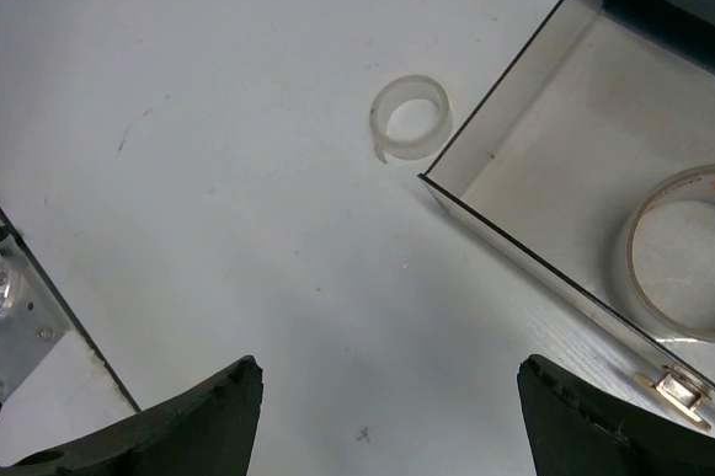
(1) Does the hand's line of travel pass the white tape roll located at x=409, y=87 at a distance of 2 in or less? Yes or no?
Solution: yes
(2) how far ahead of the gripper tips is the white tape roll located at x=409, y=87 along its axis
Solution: 23 cm
